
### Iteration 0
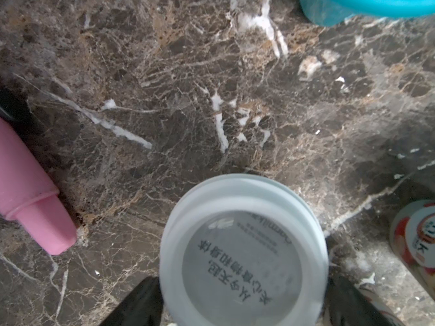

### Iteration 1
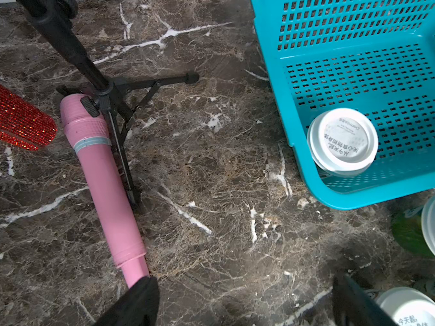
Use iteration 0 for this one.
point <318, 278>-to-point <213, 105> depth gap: 0.075m
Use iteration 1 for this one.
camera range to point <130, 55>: 0.352m
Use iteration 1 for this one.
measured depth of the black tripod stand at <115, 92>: 0.249m
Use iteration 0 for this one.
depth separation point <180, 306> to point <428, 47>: 0.033m
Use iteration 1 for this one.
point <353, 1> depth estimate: 0.274m
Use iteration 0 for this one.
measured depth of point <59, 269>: 0.196m
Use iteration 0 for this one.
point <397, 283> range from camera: 0.143m
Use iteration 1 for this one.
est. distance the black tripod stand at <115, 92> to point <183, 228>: 0.164m
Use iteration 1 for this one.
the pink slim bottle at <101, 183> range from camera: 0.263m
